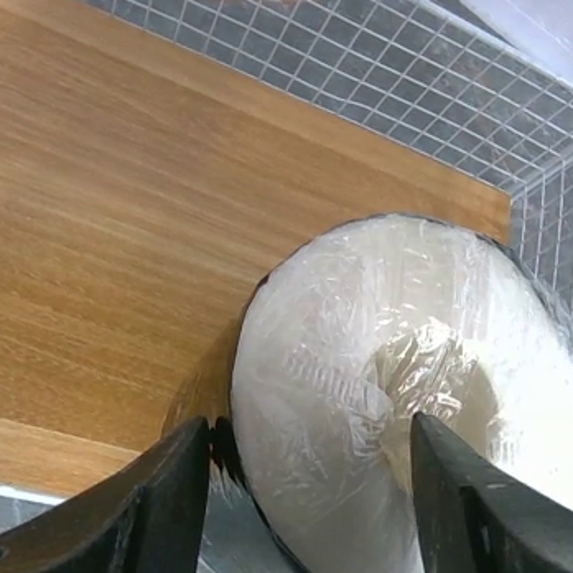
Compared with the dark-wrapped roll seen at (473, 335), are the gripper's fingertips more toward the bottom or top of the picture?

bottom

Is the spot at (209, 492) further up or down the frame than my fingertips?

down

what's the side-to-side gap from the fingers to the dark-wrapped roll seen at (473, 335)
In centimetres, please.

right: 4.0 centimetres

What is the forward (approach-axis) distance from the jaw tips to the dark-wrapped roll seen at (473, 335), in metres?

0.022 metres

